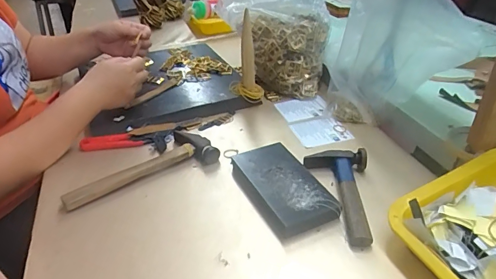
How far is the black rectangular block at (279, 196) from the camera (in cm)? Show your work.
Edges: (253, 149), (314, 227)
Real size ≈ 13.1 cm
Apparent size = √((314 - 253)² + (227 - 149)²) = 99 px
Focal length ≈ 380 px
Distance = focal length × real size / apparent size = 380 × 13.1 / 99 = 50.3 cm
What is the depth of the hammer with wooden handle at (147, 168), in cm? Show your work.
Edges: (61, 201), (219, 149)
Real size ≈ 24.3 cm
Apparent size = √((219 - 61)² + (201 - 149)²) = 166 px
Distance = focal length × real size / apparent size = 380 × 24.3 / 166 = 55.6 cm
